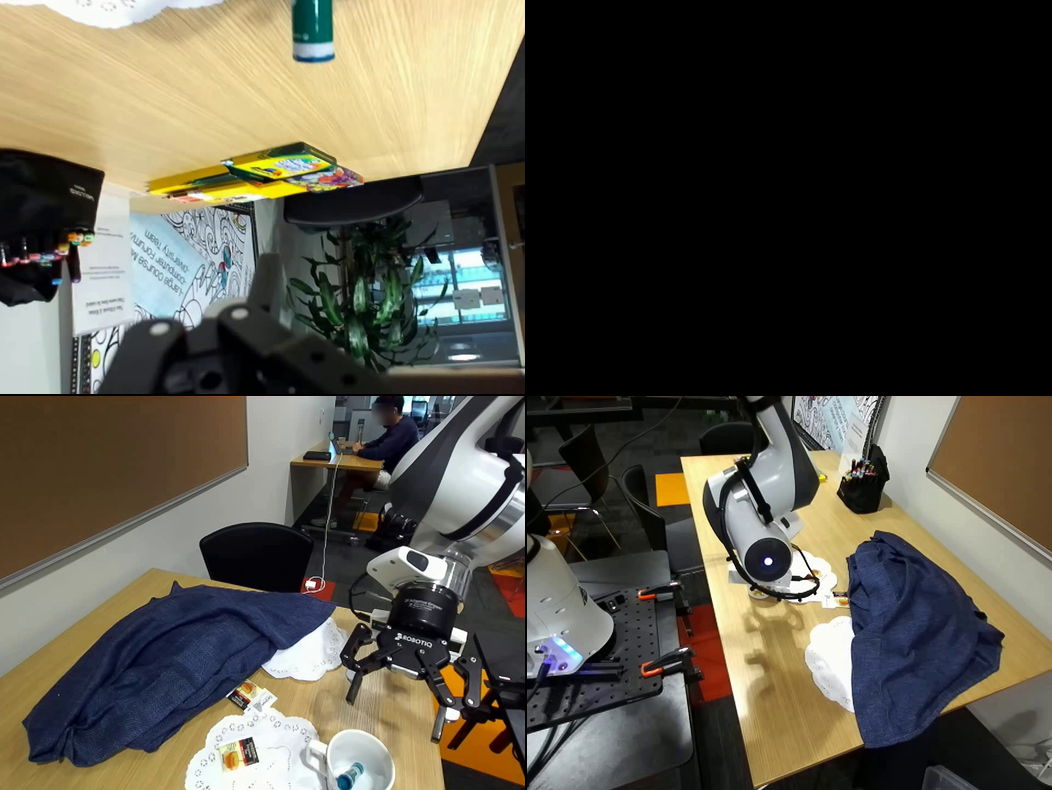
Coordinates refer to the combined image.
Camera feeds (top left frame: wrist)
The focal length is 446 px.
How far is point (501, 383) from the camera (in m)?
0.093
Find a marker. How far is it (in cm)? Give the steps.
Pixel: (312, 30)
Edge pixels: (291, 32), (332, 30)
Span in pixels = sqrt((332 - 291)^2 + (32 - 30)^2) = 41 px
Physical span: about 1.8 cm
Depth = focal length * physical span / span in pixels = 446 * 1.8 / 41 = 19.6 cm
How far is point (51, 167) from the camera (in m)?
0.646
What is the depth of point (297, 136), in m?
0.711
